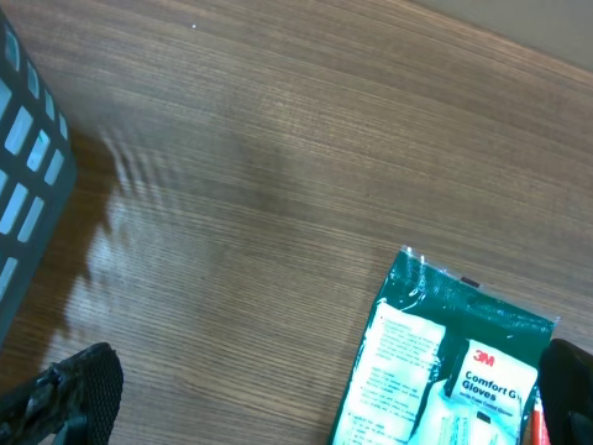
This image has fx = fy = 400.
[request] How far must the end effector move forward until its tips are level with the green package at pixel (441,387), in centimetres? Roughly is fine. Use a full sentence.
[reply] Counting only the direction the gripper points, the green package at pixel (441,387) is ahead of the jaw tips by 13 centimetres.
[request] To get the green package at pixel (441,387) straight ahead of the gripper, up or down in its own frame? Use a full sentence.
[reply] In the tool frame, the vertical direction toward the green package at pixel (441,387) is down.
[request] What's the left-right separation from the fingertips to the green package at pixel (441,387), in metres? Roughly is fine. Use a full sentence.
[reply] Laterally, the green package at pixel (441,387) lies away from the gripper tips by 0.08 metres to the right.
